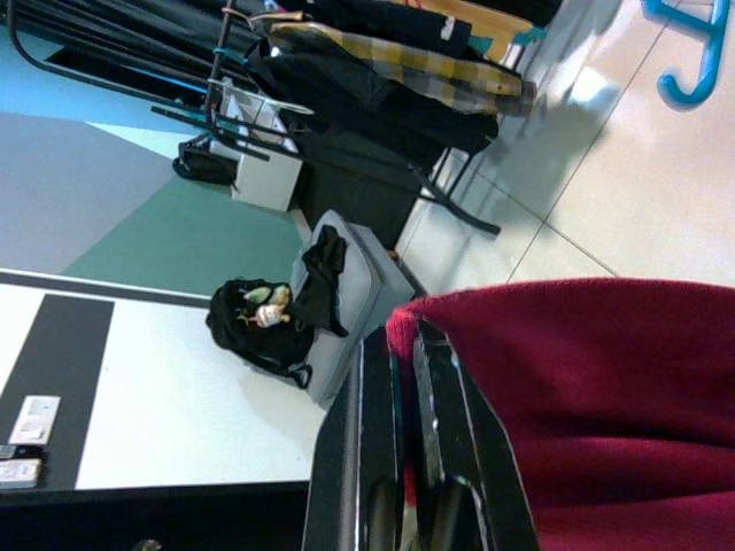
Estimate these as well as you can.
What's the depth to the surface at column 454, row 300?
4.3 in
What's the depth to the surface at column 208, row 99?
43.1 in
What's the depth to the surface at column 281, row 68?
41.0 in
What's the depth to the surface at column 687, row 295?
4.5 in
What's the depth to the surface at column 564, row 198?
46.6 in
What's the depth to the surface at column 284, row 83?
42.1 in
